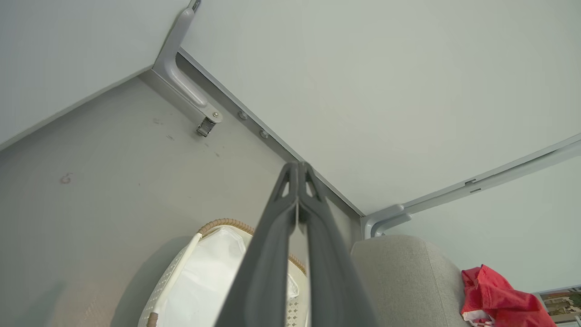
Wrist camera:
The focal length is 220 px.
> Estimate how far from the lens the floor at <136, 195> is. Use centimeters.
45.1cm or so.
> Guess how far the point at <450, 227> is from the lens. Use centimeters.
Roughly 90.4cm from the viewpoint.
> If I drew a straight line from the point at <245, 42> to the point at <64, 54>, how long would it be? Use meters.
0.397m or so.
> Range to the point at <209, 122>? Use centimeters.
Somewhere near 60.8cm.
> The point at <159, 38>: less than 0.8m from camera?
Yes.
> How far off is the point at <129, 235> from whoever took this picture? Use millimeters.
410mm or so.
